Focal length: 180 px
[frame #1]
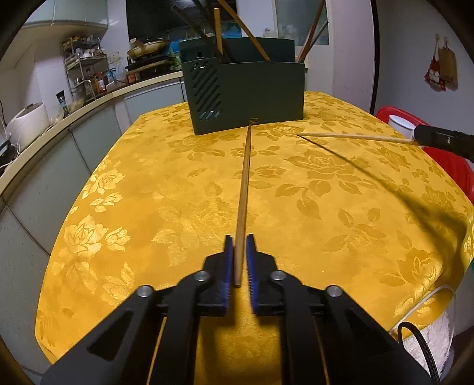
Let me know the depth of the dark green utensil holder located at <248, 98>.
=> 268 mm
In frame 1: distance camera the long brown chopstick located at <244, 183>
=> 184 mm
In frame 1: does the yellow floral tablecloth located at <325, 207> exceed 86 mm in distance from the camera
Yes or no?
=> yes
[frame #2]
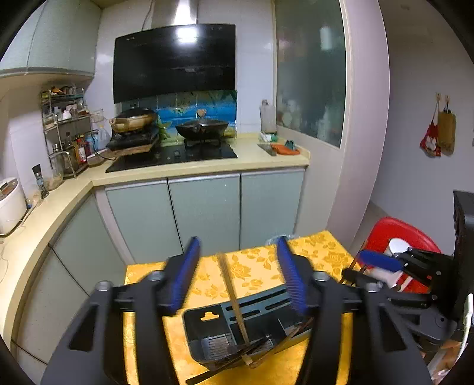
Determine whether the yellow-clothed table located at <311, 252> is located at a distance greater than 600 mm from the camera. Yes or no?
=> no
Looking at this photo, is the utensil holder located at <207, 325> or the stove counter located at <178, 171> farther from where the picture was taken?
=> the stove counter
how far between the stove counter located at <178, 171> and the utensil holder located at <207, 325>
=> 713 mm
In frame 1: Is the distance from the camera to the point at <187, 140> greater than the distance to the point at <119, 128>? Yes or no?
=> no
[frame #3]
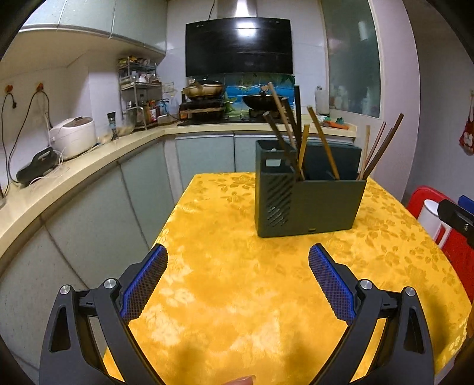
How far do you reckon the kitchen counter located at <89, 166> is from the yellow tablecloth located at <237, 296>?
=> 607 mm
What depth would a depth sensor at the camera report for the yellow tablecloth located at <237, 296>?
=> 225 mm
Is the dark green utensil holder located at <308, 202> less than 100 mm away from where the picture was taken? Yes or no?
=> no
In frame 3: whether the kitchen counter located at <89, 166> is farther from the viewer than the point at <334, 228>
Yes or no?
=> yes
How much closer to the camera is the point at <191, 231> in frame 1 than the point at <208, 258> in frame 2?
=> 343 mm
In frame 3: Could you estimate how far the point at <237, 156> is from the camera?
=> 1065 mm
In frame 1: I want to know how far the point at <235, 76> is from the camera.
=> 238 mm
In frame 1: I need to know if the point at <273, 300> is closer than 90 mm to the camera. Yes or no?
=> yes
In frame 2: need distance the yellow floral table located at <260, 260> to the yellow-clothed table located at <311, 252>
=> 159 mm
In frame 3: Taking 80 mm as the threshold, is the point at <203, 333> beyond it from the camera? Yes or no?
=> yes
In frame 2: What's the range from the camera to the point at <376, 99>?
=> 564 mm
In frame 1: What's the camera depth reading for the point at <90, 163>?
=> 633 mm
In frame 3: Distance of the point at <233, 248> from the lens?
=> 309 mm
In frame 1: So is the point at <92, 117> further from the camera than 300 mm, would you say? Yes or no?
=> yes
